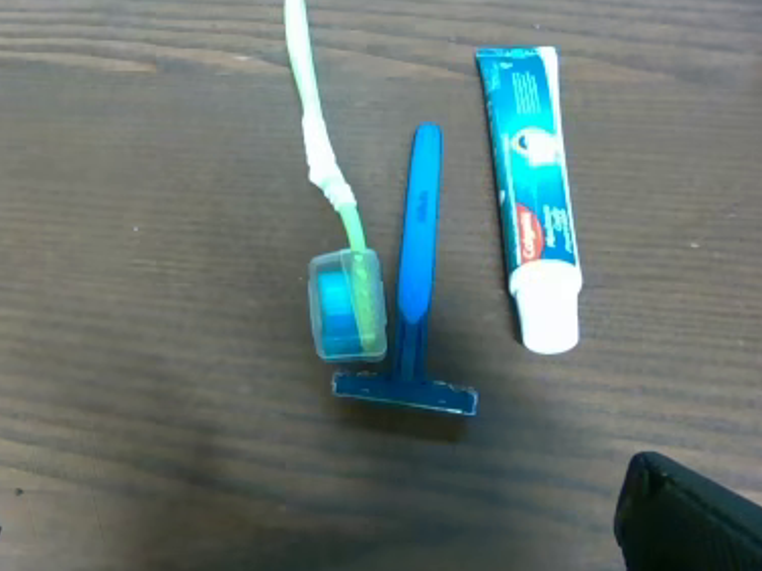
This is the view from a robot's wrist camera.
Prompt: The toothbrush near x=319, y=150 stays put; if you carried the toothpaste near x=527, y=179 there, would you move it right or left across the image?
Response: left

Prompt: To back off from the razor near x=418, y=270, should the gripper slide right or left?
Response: left

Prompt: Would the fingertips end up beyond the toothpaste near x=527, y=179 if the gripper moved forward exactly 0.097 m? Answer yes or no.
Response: no

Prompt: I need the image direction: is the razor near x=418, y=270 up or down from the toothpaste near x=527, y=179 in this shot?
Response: down

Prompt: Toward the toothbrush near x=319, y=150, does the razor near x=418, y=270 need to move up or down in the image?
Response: up

